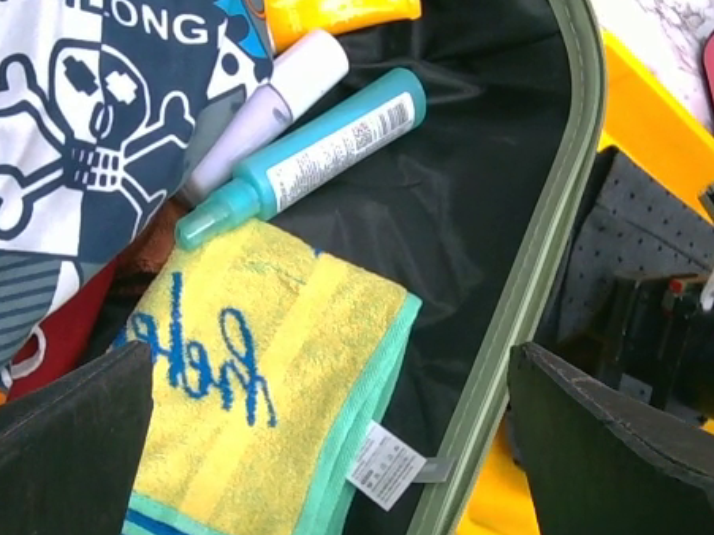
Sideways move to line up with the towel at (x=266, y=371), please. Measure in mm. I'd say 37 millimeters to the left.
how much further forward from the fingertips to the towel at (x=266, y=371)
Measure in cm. Looks like 7.7 centimeters.
